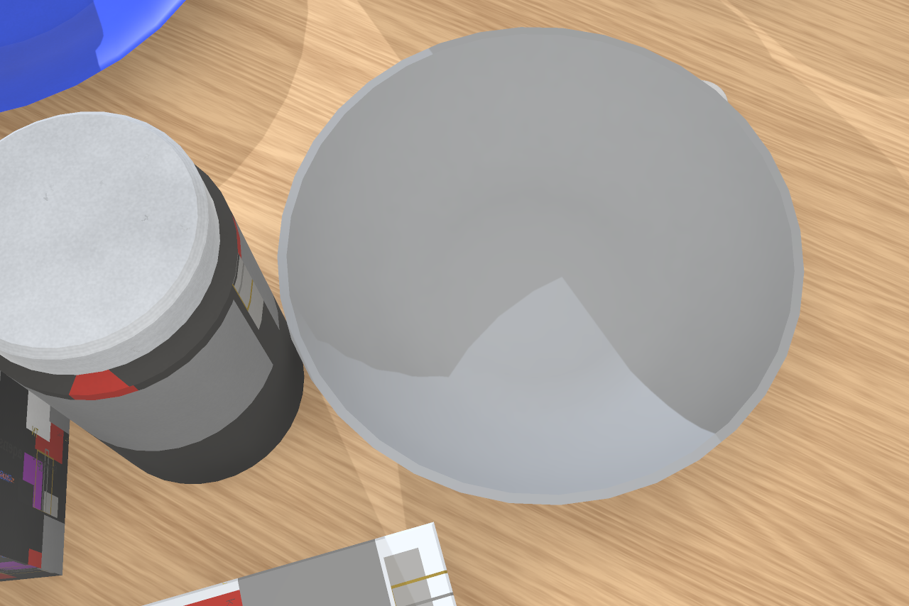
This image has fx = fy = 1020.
what depth is the jar at (139, 299) at About 22.6 cm.
The bowl at (540, 265) is how far from the camera? About 36.0 cm.
How far away does pixel (905, 495) sit from the point where this was shot? About 33.1 cm.
